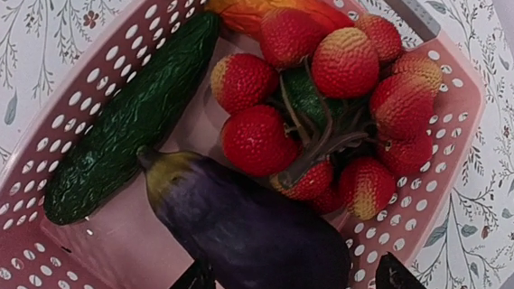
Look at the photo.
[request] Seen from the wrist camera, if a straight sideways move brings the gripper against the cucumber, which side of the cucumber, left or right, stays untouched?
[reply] left
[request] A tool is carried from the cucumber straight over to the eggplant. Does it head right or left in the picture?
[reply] right
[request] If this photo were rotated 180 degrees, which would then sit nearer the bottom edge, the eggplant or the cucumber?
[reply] the cucumber
